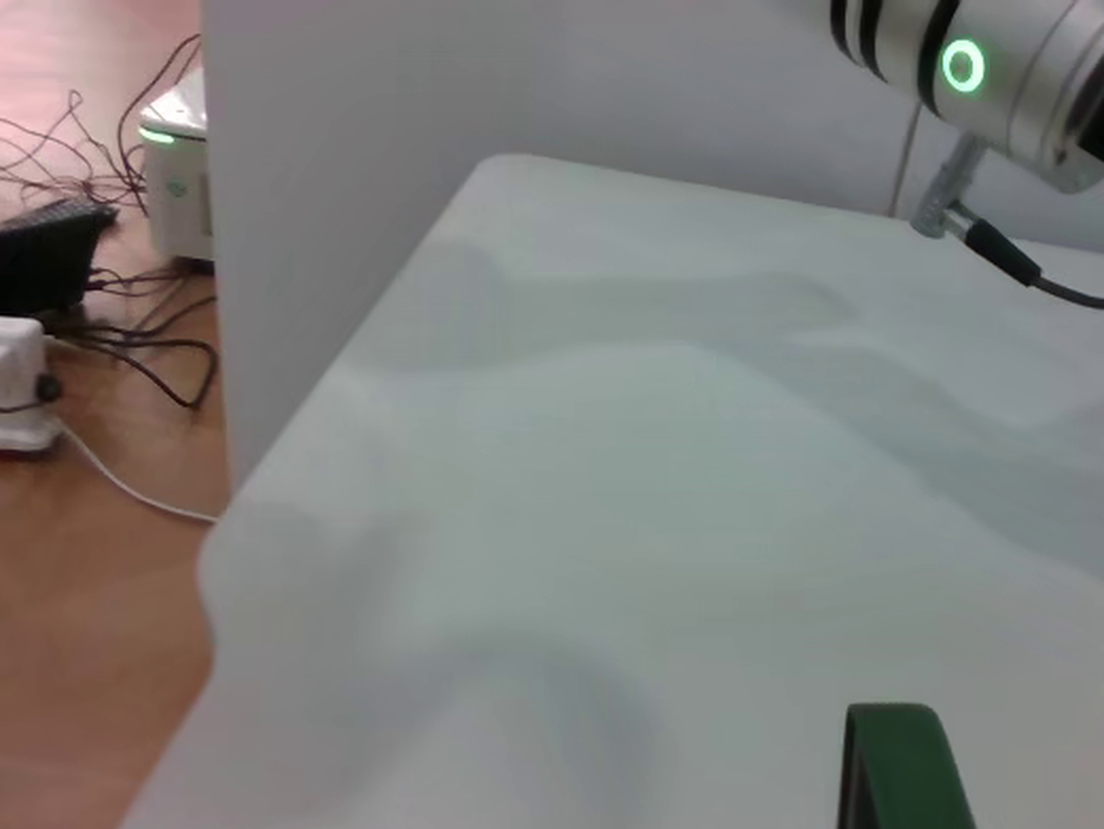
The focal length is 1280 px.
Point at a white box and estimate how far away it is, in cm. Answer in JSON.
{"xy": [15, 386], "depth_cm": 146.3}
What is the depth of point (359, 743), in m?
0.324
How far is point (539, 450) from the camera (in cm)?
44.7
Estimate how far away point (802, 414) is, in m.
0.498
